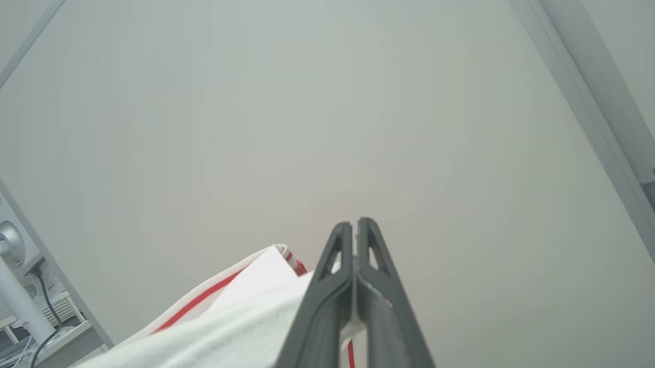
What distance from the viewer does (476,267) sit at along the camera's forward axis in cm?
45.3

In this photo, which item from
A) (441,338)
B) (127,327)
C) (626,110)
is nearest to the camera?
(626,110)

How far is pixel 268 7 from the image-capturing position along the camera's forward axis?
0.45 meters

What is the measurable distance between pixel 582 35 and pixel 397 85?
0.771ft

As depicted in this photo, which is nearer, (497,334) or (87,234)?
(497,334)

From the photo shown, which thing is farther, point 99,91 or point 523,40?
point 99,91

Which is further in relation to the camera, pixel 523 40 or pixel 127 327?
pixel 127 327

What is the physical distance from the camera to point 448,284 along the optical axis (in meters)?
0.47

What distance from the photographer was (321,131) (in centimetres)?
46.5

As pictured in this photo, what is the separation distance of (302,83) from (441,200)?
258 millimetres

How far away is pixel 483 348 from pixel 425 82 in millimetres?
403

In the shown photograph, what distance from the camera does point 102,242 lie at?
1.979 ft

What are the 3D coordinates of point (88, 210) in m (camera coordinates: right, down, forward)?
(-0.426, 0.046, 0.596)

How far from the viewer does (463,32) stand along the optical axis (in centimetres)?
39.5

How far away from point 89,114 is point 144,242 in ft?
0.77

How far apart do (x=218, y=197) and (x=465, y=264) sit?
0.39m

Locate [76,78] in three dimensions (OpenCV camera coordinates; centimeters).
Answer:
(-41.7, -17.6, 54.5)

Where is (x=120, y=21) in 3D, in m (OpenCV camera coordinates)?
(-0.321, -0.252, 0.504)

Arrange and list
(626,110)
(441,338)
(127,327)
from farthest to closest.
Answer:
(127,327), (441,338), (626,110)

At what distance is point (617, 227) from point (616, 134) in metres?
0.12

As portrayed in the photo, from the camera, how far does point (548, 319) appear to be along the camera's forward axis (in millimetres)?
443

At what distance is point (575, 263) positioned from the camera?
1.382 ft

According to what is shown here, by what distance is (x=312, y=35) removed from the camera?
44.0 cm
